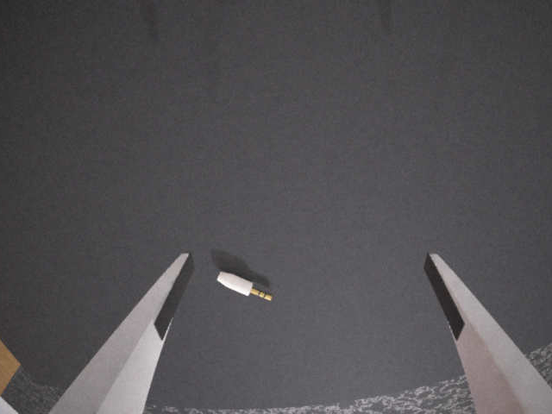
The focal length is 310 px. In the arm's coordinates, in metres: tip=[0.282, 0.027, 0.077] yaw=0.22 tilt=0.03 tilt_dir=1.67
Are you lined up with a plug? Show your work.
Plug: pixel (241, 285)
Where the gripper would land: (309, 217)
Offset right in the image ≈ -0.039 m
Offset up in the image ≈ -0.041 m
Image right, in the arm's axes = (cos(yaw), sin(yaw)) = (cos(0.22), sin(0.22)) = (0.976, 0.218)
Image up, in the arm's axes = (-sin(yaw), cos(yaw)) = (-0.218, 0.976)
Move = offset right × image right + offset up × image up = -0.039 × (0.976, 0.218) + (-0.041) × (-0.218, 0.976) = (-0.029, -0.049) m
Goal = tip + move = (0.282, 0.027) + (-0.029, -0.049) = (0.253, -0.022) m
Distance to move = √((-0.029)² + (-0.049)²) = 0.057 m
Lined up (within 0.02 m)? 0.057 ≥ 0.02, so no
